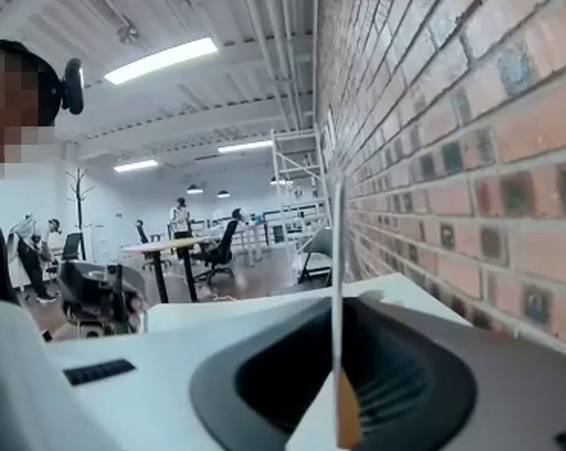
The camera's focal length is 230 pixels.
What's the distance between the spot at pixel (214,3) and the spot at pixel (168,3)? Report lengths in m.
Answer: 0.434 meters
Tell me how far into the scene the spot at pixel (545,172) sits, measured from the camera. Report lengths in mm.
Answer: 114 millimeters
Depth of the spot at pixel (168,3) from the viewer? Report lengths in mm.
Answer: 1496 millimeters
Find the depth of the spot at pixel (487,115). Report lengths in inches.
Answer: 6.6 inches
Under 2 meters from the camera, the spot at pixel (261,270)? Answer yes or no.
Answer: no
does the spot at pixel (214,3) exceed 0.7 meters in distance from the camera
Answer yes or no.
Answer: yes
